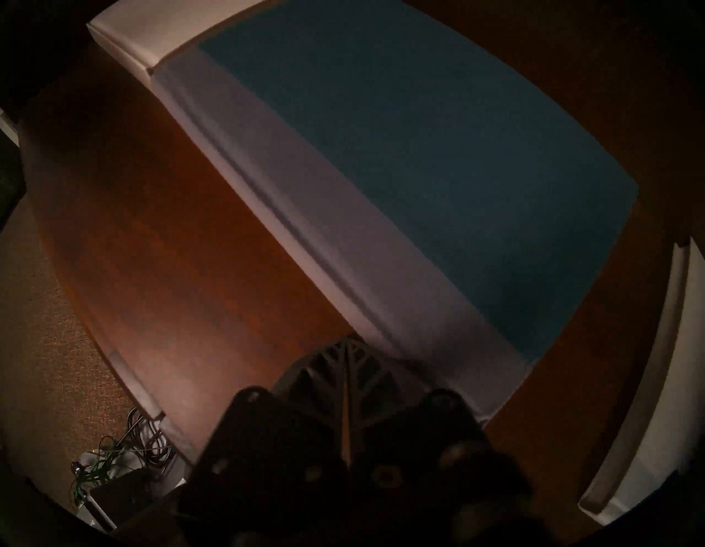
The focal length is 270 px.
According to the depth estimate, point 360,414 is 0.069m from the camera.
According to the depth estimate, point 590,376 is 0.115m from the camera.
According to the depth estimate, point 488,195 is 0.112m from the camera.
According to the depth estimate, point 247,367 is 0.117m from the camera.
